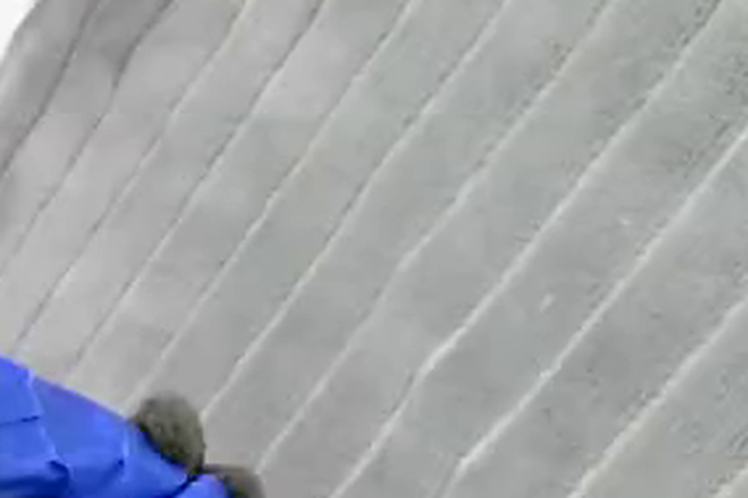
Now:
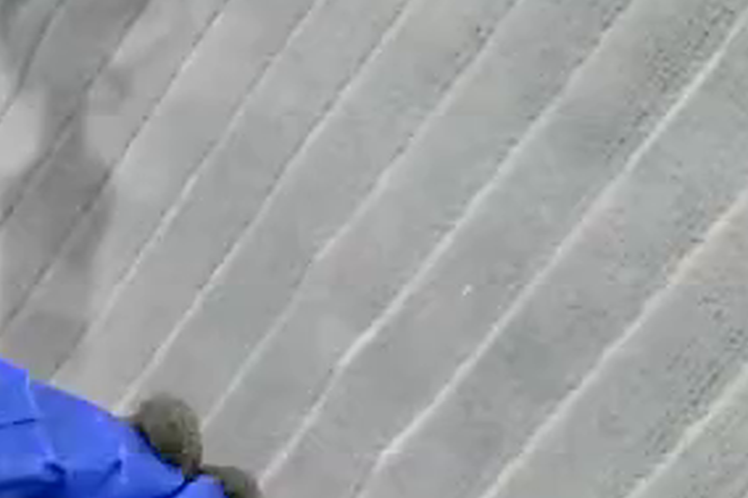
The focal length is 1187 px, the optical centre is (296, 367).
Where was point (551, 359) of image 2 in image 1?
[632, 366]
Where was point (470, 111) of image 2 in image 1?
[550, 127]
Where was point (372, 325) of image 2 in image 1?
[453, 334]
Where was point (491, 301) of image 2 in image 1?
[571, 310]
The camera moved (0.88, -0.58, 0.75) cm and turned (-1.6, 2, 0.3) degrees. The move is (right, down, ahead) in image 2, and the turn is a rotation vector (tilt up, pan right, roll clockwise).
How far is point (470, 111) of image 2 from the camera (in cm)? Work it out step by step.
Same point in image 1: (550, 127)
Lens distortion: small
Corrected for the turn = (550, 127) rotated by (1.6, -2, -0.3) degrees = (507, 93)
Shift in x = 507 - 470 = 37 px
Pixels from centre = 507 - 296 = 211 px
Depth = (focal length * move right - pixels from centre * move ahead) / shift = (1187 * 0.88 - 211 * 0.75) / 37 = (1044.56 - 158.25) / 37 = 886.31 / 37 = 24.0 cm
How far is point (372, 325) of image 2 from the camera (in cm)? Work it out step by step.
Same point in image 1: (453, 334)
Lens distortion: small
Corrected for the turn = (453, 334) rotated by (1.6, -2, -0.3) degrees = (411, 300)
Shift in x = 411 - 372 = 39 px
Pixels from centre = 411 - 296 = 115 px
Depth = (focal length * move right - pixels from centre * move ahead) / shift = (1187 * 0.88 - 115 * 0.75) / 39 = (1044.56 - 86.25) / 39 = 958.31 / 39 = 24.6 cm
